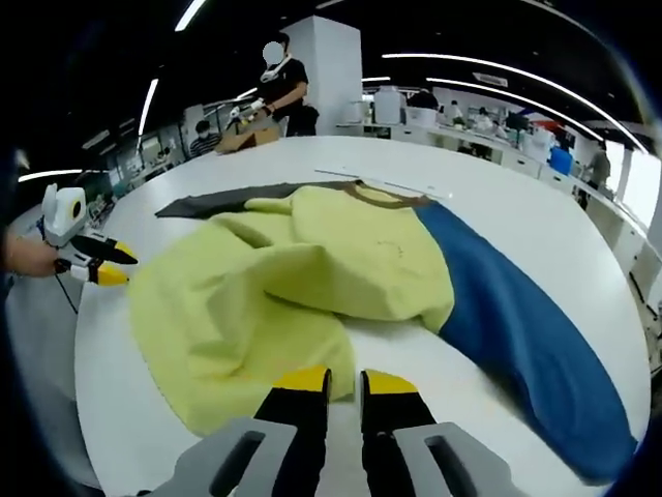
Q1. Tell me if pixel 171,322 is farther away than pixel 411,182. (yes/no)
A1. No

Q2. Tell me if pixel 321,106 is farther away than pixel 305,240. (yes/no)
A2. Yes

Q3. Tell me if pixel 434,342 is farther away than pixel 236,181. (yes/no)
A3. No

Q4. Please verify whether the lens is less than 20 centimeters from pixel 186,382. (yes/no)
A4. Yes

Q5. How far apart are pixel 171,322 and pixel 305,240 in real space, point to point (centimeters)? Tell me briefly.
A5. The 3D distance between pixel 171,322 and pixel 305,240 comes to 14.1 centimeters.

